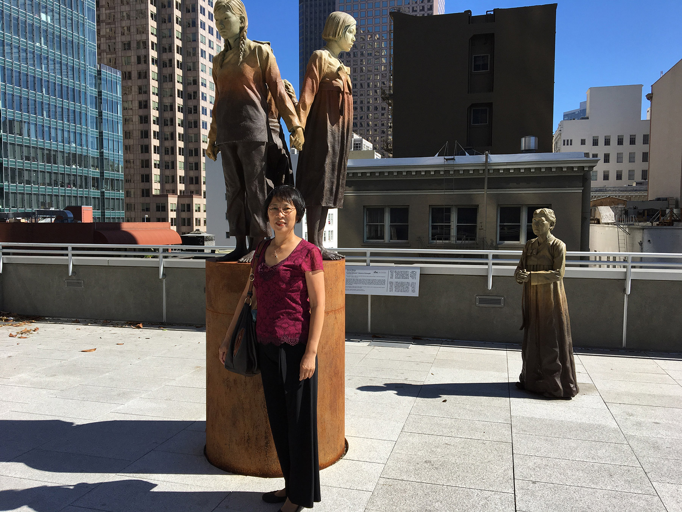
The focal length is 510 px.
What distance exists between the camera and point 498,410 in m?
6.20

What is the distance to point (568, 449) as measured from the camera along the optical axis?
501cm

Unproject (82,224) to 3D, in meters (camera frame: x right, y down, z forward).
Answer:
(-10.19, -1.24, 19.95)

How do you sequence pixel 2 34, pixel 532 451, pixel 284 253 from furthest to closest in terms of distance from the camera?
pixel 2 34, pixel 532 451, pixel 284 253

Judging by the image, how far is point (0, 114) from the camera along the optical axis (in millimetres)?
74062

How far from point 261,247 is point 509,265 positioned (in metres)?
8.13

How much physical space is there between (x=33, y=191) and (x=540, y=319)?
87809mm

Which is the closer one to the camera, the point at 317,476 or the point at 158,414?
the point at 317,476

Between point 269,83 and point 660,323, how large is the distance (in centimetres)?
861

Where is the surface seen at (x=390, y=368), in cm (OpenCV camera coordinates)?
(80, 183, 819)

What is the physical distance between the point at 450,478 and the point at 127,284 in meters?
9.95

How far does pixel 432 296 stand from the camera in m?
10.5

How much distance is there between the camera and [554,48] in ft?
87.5

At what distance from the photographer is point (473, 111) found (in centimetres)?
2711

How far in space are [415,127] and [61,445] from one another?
2537 cm

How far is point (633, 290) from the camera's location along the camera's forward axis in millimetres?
9555

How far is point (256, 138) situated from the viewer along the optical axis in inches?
187

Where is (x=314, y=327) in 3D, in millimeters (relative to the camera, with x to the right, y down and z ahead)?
(-184, 504, 3562)

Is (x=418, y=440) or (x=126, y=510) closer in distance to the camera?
(x=126, y=510)

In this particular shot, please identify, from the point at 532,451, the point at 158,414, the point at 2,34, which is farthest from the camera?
the point at 2,34

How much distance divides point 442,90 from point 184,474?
1008 inches

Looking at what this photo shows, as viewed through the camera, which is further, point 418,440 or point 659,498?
point 418,440

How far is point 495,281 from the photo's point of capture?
10211 millimetres
